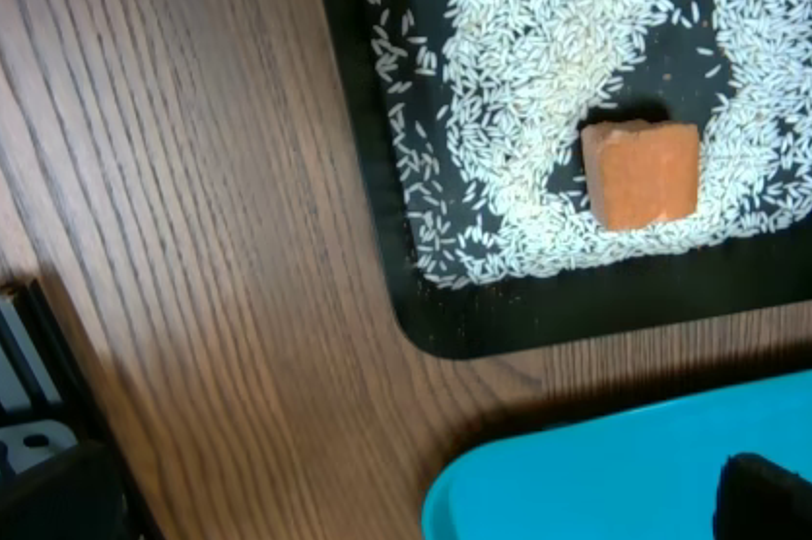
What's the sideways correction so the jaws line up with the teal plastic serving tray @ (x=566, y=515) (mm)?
Right by 76 millimetres
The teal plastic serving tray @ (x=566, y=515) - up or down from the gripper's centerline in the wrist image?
Down
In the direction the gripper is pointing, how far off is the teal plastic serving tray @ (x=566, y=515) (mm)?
Around 162 millimetres
